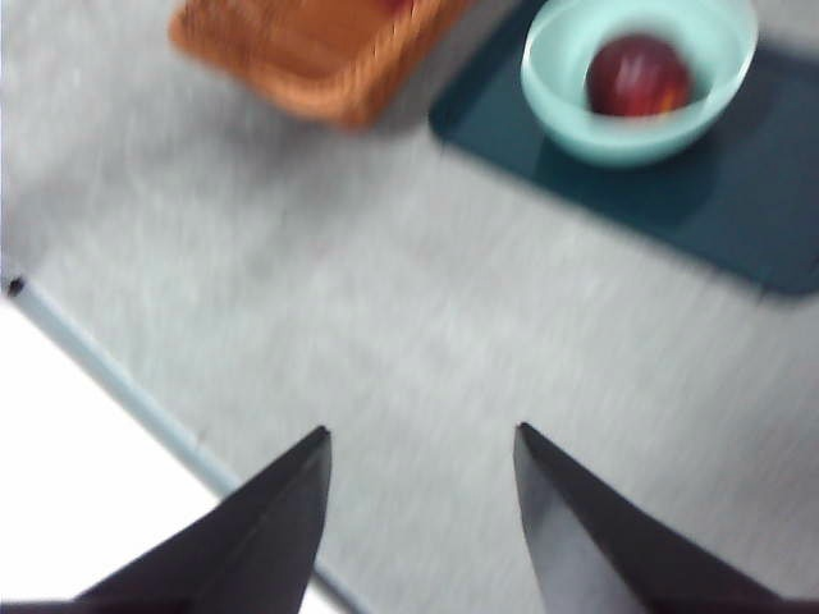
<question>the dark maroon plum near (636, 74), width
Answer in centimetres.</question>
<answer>5.6</answer>
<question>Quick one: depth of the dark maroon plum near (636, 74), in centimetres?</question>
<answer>32.5</answer>
